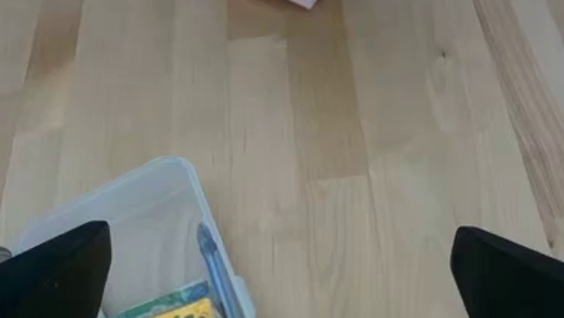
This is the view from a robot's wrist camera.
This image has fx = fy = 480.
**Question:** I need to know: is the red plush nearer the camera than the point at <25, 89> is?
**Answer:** I can't tell, because I don't see any red plush.

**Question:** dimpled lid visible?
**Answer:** No

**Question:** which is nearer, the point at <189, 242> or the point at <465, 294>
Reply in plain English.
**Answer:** Of the point at <465, 294> and the point at <189, 242>, the one nearer the lens is the point at <465, 294>.

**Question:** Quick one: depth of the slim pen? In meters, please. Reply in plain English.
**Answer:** The camera is separated from the slim pen by 0.30 m.

